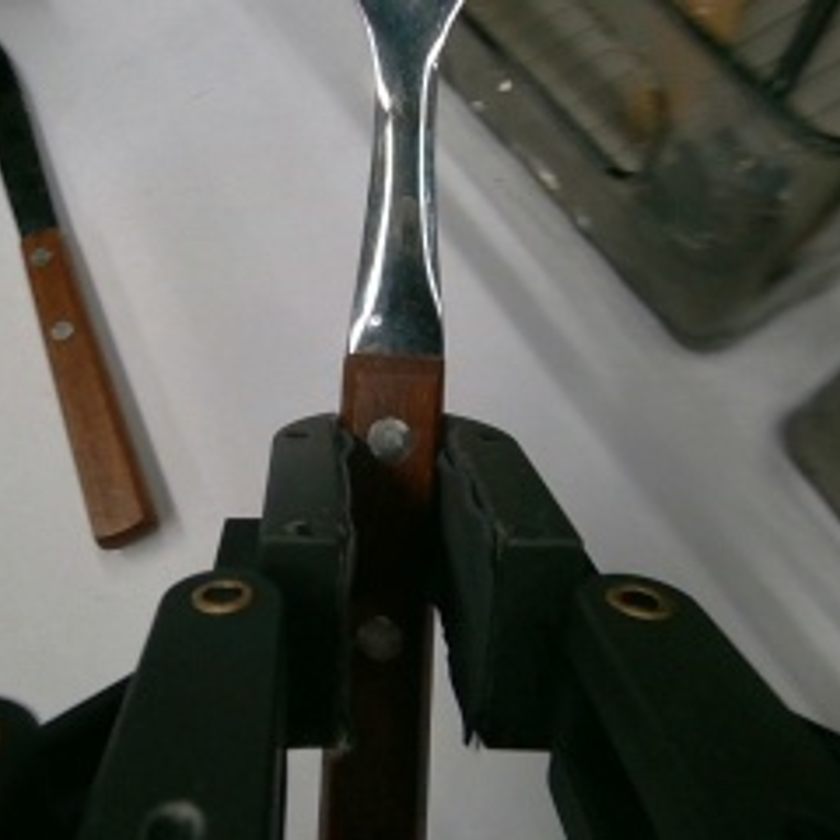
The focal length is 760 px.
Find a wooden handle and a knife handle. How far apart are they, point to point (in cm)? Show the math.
Wooden handle: pixel (376, 771), depth ≈ 9.1 cm
Knife handle: pixel (117, 498), depth ≈ 18.8 cm
Gap across the image ≈ 6.0 cm
Depth gap = 18.8 − 9.1 = 9.7 cm
Distance = √(gap across the image² + depth gap²) = √(6.0² + 9.7²) = 11.4 cm
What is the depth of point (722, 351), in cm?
18.3
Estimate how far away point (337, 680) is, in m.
0.073
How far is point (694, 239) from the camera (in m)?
0.158
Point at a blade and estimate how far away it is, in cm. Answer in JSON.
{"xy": [8, 124], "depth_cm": 24.7}
